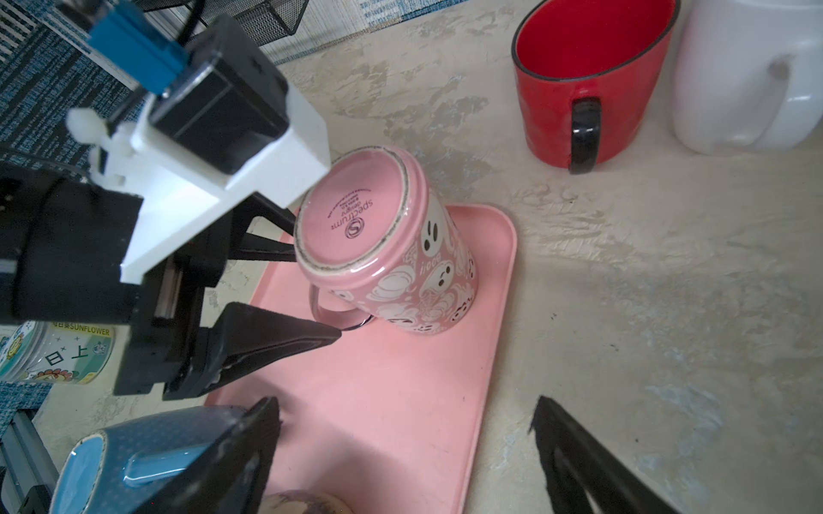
Operator: If the white mug at pixel <750, 56> were shoved to the left across the picture, would it head toward the middle or the edge?
Robot: the middle
Operator: Sweeping your eyes right to left across the picture, which one do you see second, the pink glazed ceramic mug at pixel <381, 250> or the white mug at pixel <750, 56>?
Robot: the pink glazed ceramic mug
Operator: Measuring distance in pixels from the image's bottom edge, which of the pink glazed ceramic mug at pixel <381, 250> or the white mug at pixel <750, 56> is closer?
Robot: the pink glazed ceramic mug
